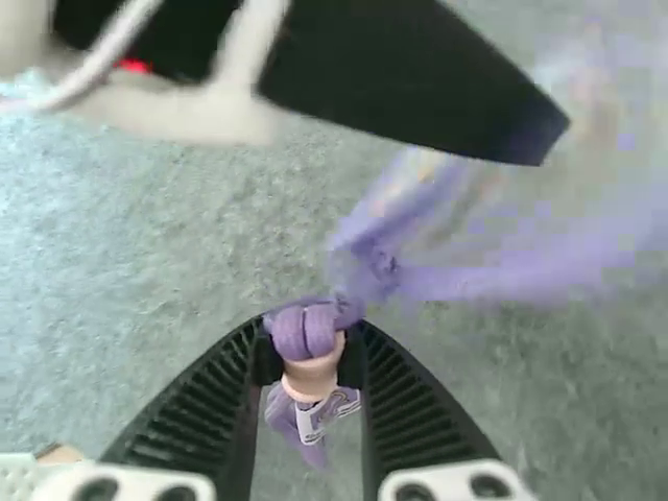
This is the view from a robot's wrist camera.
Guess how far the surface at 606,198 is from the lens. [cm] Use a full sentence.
Looking through the camera, the surface at 606,198 is about 27.9 centimeters away.

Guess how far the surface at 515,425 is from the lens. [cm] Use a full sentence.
Looking through the camera, the surface at 515,425 is about 24.9 centimeters away.

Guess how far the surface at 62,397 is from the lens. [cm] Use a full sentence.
Looking through the camera, the surface at 62,397 is about 30.6 centimeters away.

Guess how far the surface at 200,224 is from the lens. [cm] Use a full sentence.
Looking through the camera, the surface at 200,224 is about 33.8 centimeters away.

